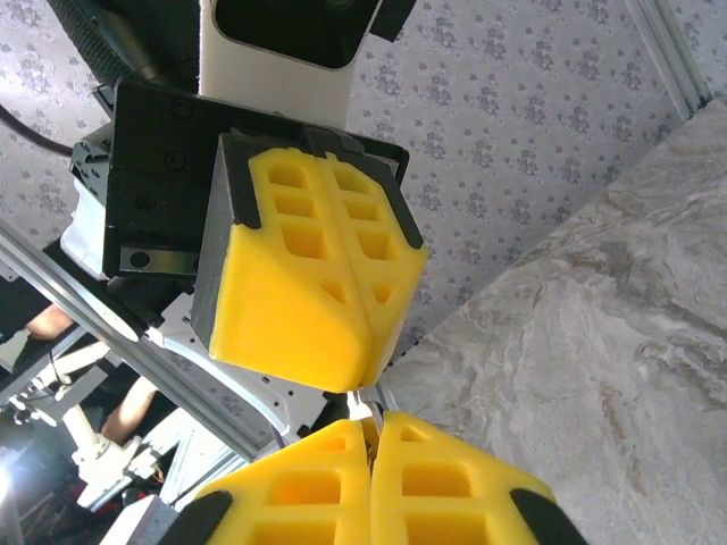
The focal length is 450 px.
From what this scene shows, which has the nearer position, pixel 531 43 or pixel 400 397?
pixel 400 397

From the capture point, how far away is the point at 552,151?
768 mm

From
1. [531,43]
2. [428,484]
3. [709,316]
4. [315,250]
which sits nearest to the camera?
[428,484]

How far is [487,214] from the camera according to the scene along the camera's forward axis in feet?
2.566

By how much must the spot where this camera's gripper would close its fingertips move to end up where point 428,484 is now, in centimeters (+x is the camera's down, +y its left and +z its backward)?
(-0.1, -0.9, 2.1)

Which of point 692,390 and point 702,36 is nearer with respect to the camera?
point 692,390

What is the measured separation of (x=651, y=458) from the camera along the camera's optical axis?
368 millimetres

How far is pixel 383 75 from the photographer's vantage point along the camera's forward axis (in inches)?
27.30

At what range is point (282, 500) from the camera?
7.3 centimetres

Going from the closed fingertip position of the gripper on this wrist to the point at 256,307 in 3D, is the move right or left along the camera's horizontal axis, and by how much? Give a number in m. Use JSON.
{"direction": "left", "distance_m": 0.023}

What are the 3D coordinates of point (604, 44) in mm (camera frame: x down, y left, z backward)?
(-377, -397, -728)

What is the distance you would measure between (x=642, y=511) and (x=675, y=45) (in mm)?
731

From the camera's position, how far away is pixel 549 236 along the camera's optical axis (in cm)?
73.1

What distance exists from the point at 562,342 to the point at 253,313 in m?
0.520

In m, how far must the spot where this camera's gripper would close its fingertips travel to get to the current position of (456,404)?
0.515

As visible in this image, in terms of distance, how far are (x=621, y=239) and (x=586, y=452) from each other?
32.5 centimetres

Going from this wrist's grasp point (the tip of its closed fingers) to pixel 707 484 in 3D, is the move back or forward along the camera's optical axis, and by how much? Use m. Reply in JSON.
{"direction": "forward", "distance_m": 0.234}

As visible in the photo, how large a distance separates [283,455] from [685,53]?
92.5 centimetres

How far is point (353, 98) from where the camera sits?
69.5 cm

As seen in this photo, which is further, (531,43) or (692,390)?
(531,43)

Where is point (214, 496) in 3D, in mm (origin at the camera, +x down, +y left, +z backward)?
(32, 22, -63)

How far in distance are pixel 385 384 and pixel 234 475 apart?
0.670m

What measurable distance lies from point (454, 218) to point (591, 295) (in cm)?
28.0

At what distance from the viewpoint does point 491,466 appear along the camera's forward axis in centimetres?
7.0

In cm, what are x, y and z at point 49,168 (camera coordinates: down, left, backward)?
(-15.4, 47.2, -65.5)

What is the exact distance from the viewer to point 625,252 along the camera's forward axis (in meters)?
0.578

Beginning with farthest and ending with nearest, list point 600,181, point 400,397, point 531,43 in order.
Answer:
point 600,181
point 531,43
point 400,397
